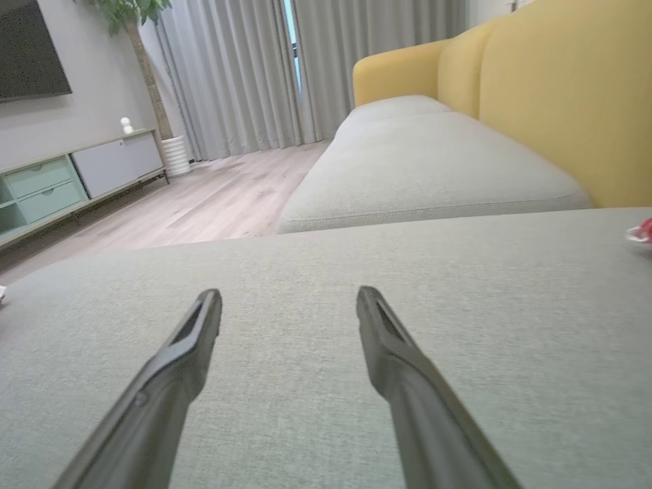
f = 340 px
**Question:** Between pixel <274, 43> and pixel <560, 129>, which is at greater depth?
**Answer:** Pixel <274, 43>.

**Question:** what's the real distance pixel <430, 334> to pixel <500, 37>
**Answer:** 129.9 cm.

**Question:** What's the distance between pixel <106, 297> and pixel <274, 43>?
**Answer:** 362.7 cm.

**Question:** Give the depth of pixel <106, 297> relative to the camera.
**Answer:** 36.3 cm.

